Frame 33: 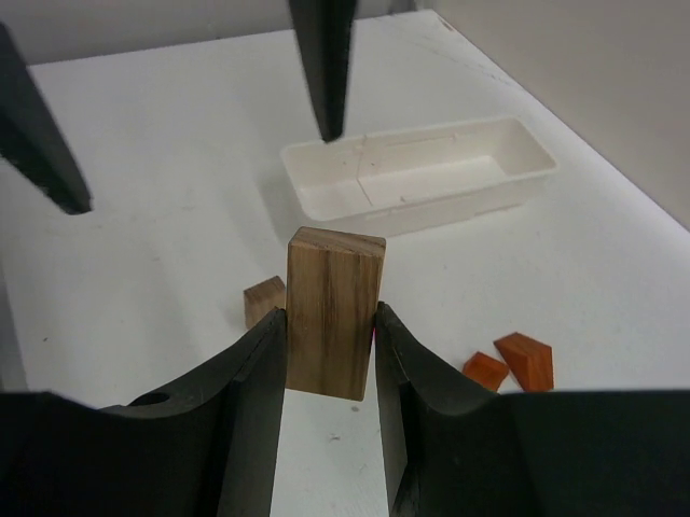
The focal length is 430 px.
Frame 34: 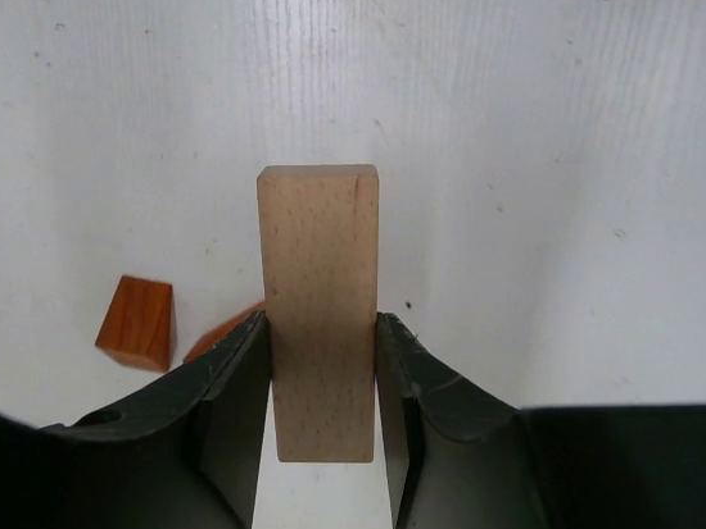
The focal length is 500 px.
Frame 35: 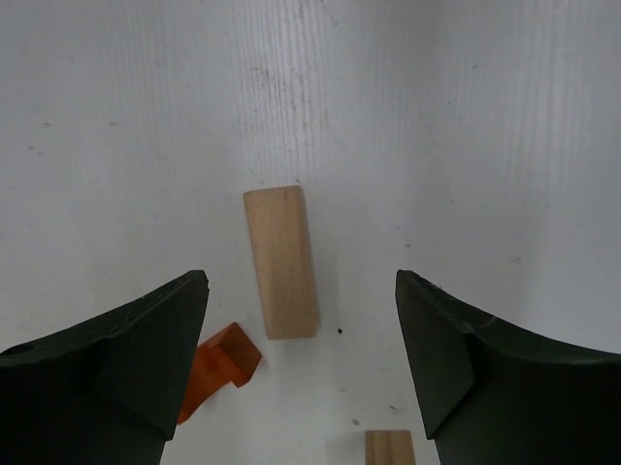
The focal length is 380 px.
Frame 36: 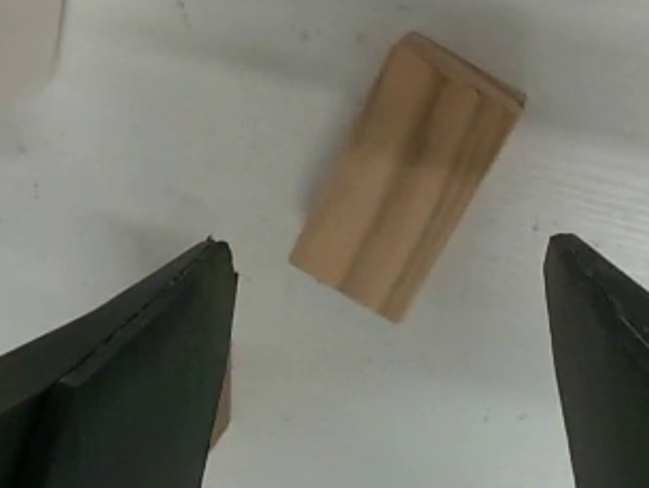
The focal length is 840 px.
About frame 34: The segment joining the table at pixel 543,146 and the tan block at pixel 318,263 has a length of 15.7 cm.
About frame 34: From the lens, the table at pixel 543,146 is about 23.9 cm away.
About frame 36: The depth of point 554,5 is 16.3 cm.
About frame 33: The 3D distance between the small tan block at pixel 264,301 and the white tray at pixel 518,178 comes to 29.0 cm.
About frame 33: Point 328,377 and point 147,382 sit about 23.1 cm from each other.
